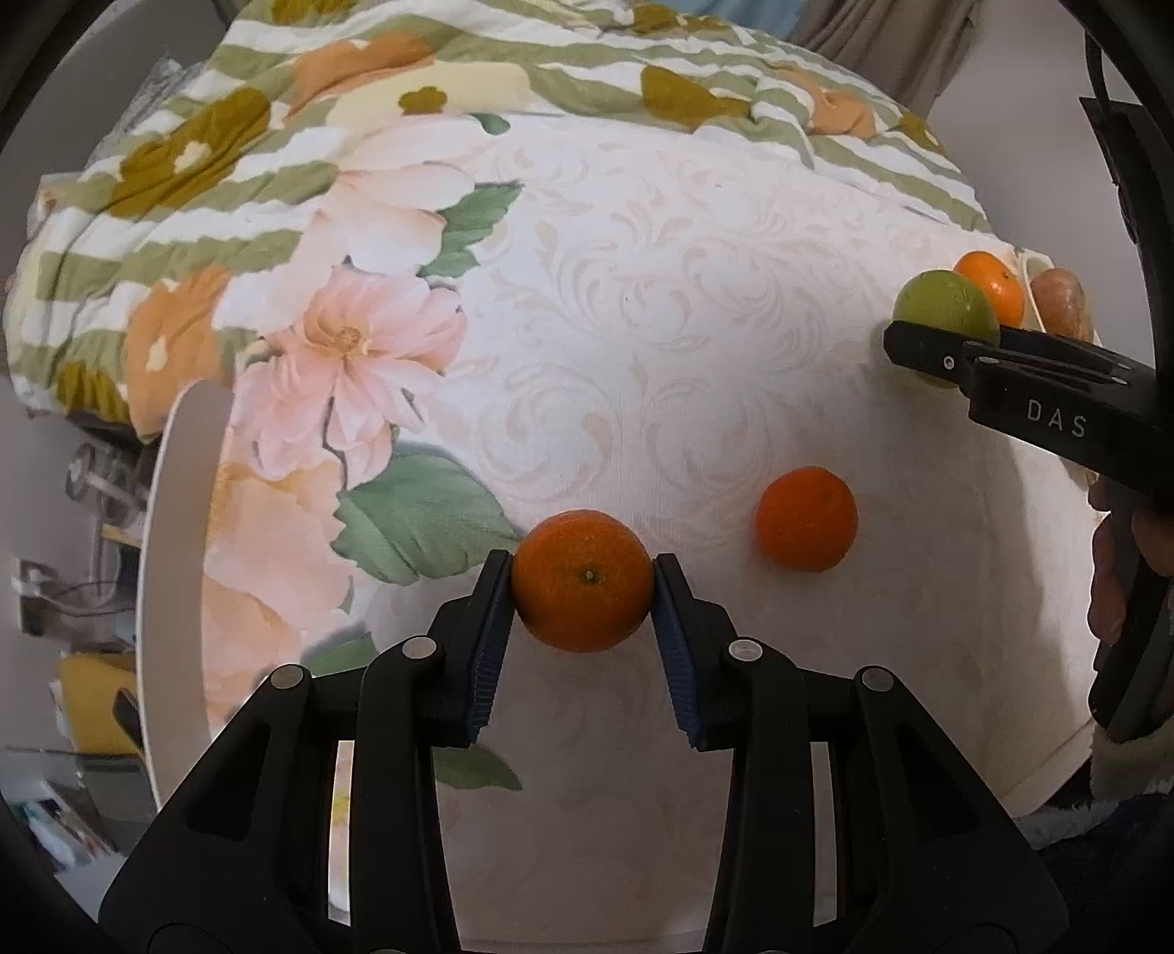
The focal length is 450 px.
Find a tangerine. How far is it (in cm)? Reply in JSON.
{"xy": [580, 577], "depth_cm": 9.9}
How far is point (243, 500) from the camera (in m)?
0.13
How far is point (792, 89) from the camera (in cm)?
50.5
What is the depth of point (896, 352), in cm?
15.3
